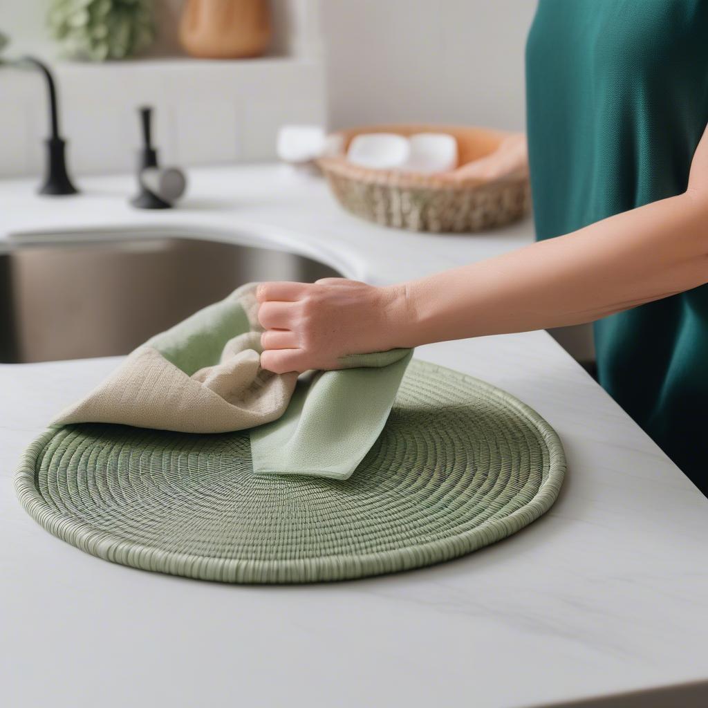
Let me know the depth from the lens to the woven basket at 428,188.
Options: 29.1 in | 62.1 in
62.1 in
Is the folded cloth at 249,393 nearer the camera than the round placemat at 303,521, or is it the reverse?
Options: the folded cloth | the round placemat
the round placemat
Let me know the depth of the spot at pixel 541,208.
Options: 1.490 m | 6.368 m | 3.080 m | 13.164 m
1.490 m
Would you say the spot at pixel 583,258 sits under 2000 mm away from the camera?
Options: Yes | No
Yes
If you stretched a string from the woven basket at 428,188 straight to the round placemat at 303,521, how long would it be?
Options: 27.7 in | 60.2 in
27.7 in
